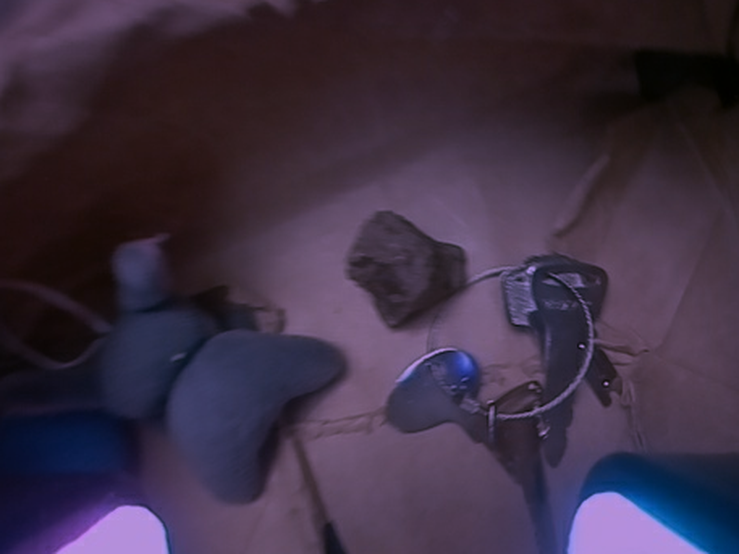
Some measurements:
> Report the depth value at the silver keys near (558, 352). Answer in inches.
6.3
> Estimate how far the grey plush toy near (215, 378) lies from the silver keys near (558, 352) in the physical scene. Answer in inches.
4.0
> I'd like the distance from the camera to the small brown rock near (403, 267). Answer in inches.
5.8
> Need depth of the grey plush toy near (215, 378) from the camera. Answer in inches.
5.7
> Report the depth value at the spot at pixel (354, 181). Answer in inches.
7.2
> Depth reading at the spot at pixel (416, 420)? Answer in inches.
6.6
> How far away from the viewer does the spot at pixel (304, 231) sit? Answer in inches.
7.2
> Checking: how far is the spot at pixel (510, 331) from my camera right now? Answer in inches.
6.7
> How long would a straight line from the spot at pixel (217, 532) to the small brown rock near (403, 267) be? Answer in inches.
4.1
